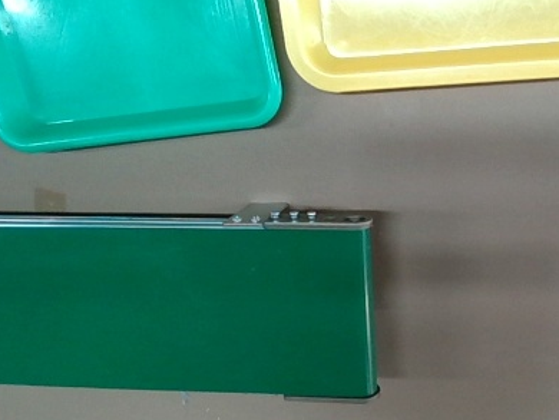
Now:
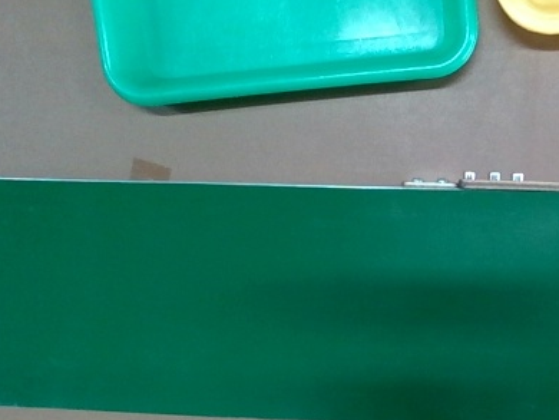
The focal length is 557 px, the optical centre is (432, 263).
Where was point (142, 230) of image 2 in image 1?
[38, 261]
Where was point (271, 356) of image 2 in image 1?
[147, 347]
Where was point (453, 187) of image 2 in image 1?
[260, 227]
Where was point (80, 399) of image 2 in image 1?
[18, 377]
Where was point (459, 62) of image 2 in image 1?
[269, 115]
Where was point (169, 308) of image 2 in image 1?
[69, 315]
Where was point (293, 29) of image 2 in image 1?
[141, 82]
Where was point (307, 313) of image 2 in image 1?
[168, 317]
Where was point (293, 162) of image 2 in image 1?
[160, 188]
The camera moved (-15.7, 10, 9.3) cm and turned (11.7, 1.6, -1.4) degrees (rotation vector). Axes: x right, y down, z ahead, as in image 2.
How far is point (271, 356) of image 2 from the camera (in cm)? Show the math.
In image 1: (147, 347)
Lens distortion: small
With the camera's turn undone = (147, 347) rotated by (-11.7, -1.6, 1.4) degrees = (108, 463)
Disparity in x = 108 - 271 = -163 px
Pixels from centre = 108 - 432 = -324 px
Depth = (focal length * move right - pixels from centre * move ahead) / disparity = (557 * (-15.7) - (-324) * 9.3) / (-163) = (-8744.9 - (-3013.2)) / (-163) = -5731.7 / (-163) = 35.2 cm
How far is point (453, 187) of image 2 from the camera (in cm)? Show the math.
In image 1: (260, 227)
Lens distortion: small
With the camera's turn undone = (260, 227) rotated by (-11.7, -1.6, 1.4) degrees = (241, 337)
Disparity in x = 241 - 453 = -212 px
Pixels from centre = 241 - 432 = -191 px
Depth = (focal length * move right - pixels from centre * move ahead) / disparity = (557 * (-15.7) - (-191) * 9.3) / (-212) = (-8744.9 - (-1776.3)) / (-212) = -6968.6 / (-212) = 32.9 cm
